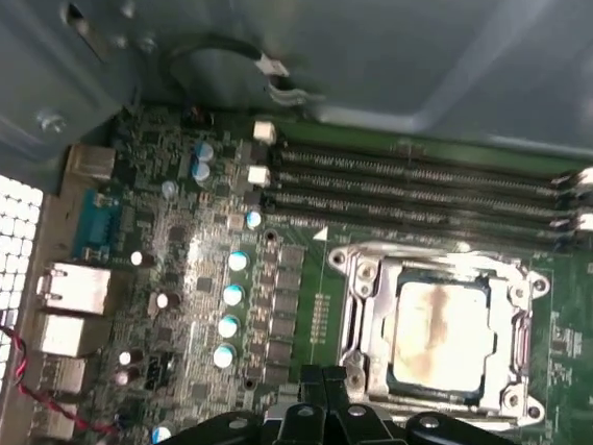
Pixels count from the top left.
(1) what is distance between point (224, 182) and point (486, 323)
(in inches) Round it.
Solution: 5 inches
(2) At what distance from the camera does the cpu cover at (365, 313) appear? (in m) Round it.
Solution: Maybe 0.18 metres.
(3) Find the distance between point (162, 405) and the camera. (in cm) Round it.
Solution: Looks like 18 centimetres.
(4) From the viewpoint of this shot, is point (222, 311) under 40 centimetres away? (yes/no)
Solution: yes
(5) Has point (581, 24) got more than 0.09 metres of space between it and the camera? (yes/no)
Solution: yes
